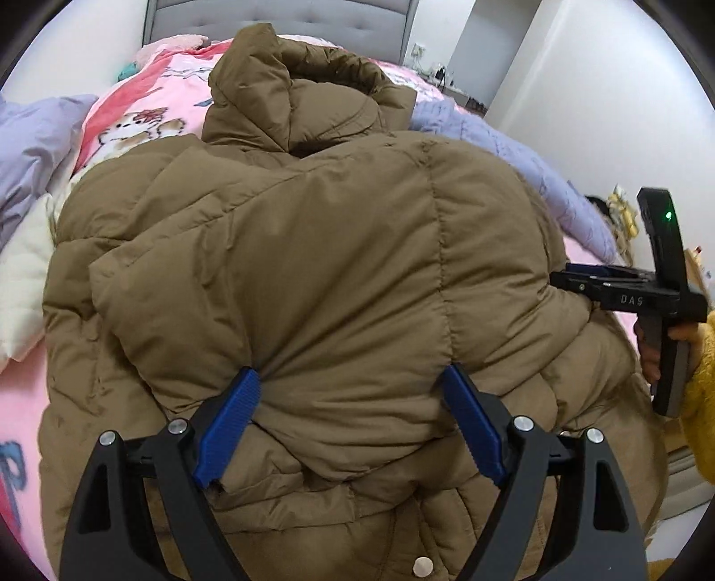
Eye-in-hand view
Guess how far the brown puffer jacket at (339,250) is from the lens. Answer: Approximately 9.7 cm
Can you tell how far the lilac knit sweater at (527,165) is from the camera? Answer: Approximately 35.8 cm
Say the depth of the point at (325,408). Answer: Approximately 9.9 cm
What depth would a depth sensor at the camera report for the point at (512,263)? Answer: Approximately 11.1 cm
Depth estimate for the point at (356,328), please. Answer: Approximately 10.2 cm
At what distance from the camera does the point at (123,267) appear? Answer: Approximately 8.0 cm
